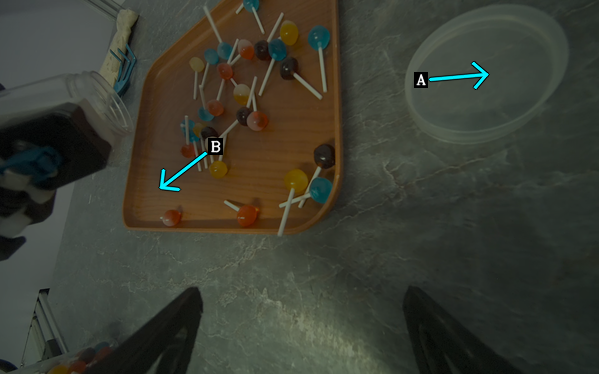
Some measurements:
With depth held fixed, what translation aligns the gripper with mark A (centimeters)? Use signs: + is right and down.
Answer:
[+9, -9]
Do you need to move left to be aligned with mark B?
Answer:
yes
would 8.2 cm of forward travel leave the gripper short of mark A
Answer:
no
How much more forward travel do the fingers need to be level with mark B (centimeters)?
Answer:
16
